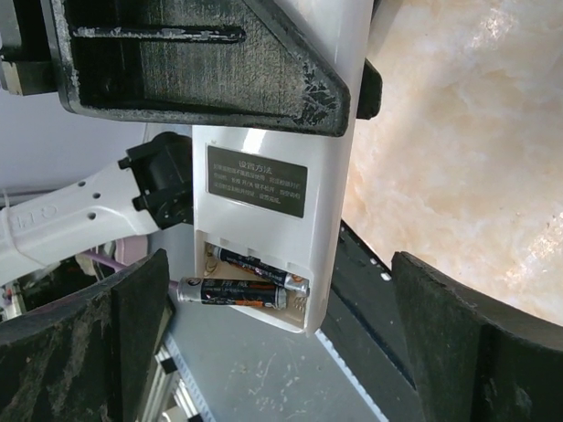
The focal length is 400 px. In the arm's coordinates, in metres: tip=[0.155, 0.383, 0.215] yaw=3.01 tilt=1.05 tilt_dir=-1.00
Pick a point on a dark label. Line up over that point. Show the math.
Dark label: at (256, 180)
Going straight down, the gripper lands at: (279, 259)
Gap right in the image ≈ 0.010 m, ignoring height (the point only appears left of the landing spot because of the viewpoint)
Gap up in the image ≈ 0.032 m
Image right, in the arm's axes = (cos(yaw), sin(yaw)) = (cos(3.01), sin(3.01)) = (-0.991, 0.131)
Image up, in the arm's axes = (-sin(yaw), cos(yaw)) = (-0.131, -0.991)
Move = gap right · image right + gap up · image up = 0.010 · (-0.991, 0.131) + 0.032 · (-0.131, -0.991) = (-0.014, -0.030) m
Target = tip + move = (0.155, 0.383) + (-0.014, -0.030) = (0.141, 0.353) m
Distance to move = √((-0.014)² + (-0.030)²) = 0.033 m
Lined up before moving (within 0.02 m)? 0.033 ≥ 0.02, so no
